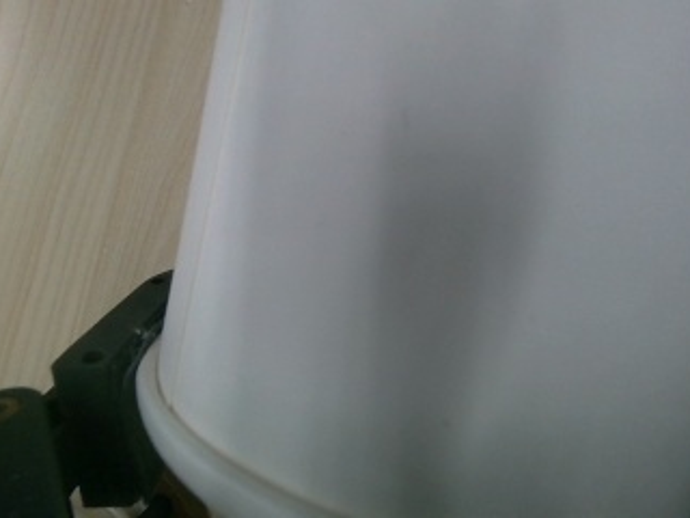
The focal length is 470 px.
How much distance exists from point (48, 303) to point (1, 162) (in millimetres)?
69

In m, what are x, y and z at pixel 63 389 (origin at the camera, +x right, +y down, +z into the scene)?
(-0.040, 0.018, 0.066)

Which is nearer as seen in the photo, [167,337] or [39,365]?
[167,337]

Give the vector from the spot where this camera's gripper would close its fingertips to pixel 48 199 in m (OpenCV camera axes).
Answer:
(-0.144, -0.034, 0.097)

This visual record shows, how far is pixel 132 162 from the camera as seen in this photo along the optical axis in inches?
8.25

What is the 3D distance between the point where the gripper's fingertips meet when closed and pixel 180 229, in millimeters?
126

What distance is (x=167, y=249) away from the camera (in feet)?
0.674

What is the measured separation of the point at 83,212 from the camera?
0.209m

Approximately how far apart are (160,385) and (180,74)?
17.9 centimetres

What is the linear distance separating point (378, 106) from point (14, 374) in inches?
8.69

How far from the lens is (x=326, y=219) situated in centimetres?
6.1

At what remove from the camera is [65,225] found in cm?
20.9

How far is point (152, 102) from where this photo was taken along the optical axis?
0.211 m

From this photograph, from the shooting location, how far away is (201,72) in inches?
8.31

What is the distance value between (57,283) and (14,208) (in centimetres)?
4.1

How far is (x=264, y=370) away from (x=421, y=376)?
0.021 metres

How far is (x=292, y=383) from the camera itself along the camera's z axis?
6.3 cm

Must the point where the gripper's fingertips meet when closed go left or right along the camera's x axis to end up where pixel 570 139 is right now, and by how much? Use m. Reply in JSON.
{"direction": "right", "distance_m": 0.017}

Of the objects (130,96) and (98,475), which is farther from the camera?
(130,96)

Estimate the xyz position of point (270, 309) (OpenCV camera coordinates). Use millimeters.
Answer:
(-10, 7, 63)

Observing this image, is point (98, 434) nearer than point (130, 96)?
Yes

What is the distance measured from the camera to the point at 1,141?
21.4 cm

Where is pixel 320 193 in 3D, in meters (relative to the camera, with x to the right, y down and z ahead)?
(-0.003, -0.009, 0.061)

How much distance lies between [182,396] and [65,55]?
21.3cm

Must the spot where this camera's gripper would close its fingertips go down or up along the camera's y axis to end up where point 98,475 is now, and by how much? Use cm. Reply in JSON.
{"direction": "down", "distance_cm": 2.5}
